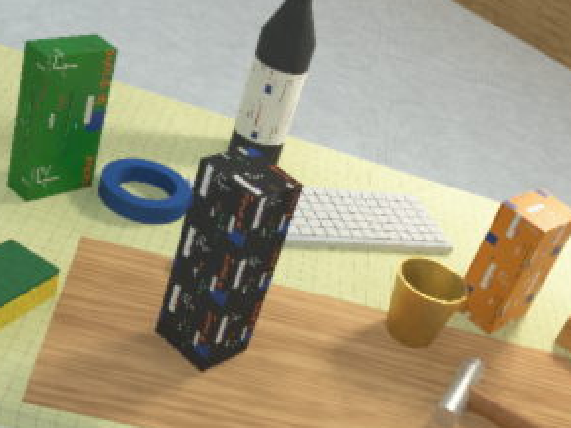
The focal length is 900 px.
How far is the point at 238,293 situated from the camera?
87.5cm

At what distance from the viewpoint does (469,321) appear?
1136 mm

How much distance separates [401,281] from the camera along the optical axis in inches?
40.26

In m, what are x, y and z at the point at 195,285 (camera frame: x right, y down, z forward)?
(-0.088, 0.071, 0.886)

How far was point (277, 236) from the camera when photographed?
870 millimetres

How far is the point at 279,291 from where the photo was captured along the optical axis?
3.509 feet

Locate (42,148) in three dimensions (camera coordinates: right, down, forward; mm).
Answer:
(-274, -73, 1045)

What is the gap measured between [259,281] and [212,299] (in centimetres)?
5.2

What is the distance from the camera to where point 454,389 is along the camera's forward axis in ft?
3.169

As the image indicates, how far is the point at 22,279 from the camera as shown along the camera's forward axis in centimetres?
89.8

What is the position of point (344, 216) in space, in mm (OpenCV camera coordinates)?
(80, 5, 1229)

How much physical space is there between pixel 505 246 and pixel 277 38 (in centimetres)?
40.4

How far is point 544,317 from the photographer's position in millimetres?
1196

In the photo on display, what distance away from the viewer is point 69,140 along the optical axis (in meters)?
1.070
